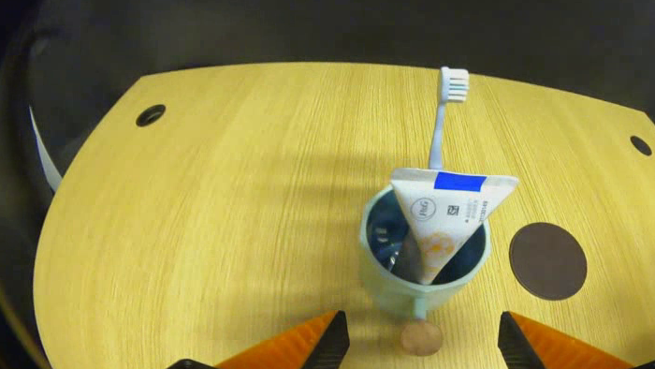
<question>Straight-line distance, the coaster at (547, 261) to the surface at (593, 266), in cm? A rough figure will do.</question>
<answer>7 centimeters.</answer>
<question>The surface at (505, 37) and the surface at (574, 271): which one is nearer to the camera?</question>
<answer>The surface at (574, 271).</answer>
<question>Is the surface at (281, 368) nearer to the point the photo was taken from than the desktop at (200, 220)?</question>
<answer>Yes.</answer>
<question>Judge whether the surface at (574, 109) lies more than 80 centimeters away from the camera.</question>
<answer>No.</answer>
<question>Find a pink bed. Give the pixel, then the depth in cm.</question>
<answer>Not found.</answer>
